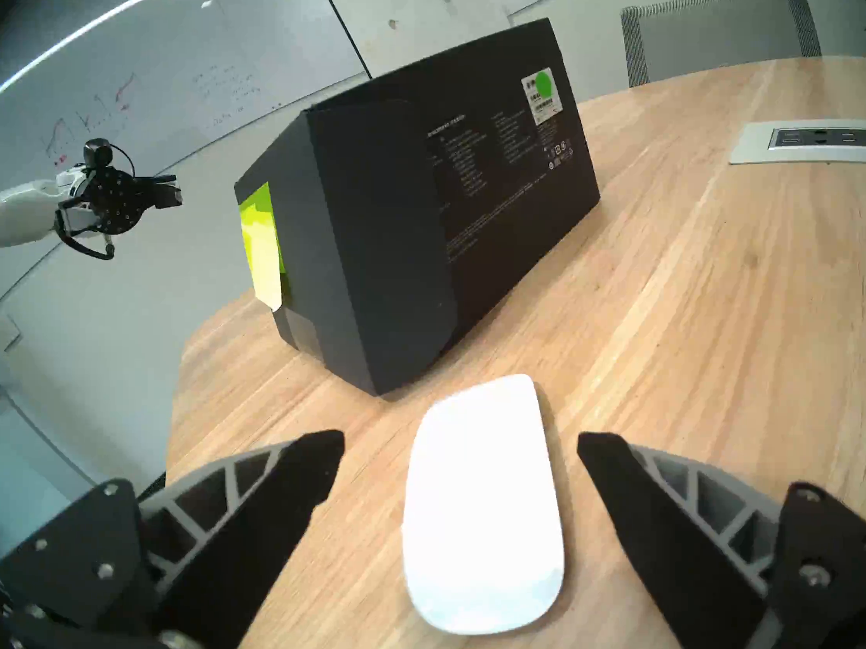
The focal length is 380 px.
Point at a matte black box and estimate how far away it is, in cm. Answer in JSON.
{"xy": [413, 228], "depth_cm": 19.3}
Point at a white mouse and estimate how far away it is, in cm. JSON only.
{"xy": [482, 546], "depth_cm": 11.9}
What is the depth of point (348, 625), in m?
0.125
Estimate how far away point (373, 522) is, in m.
0.161
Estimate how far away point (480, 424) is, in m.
0.162
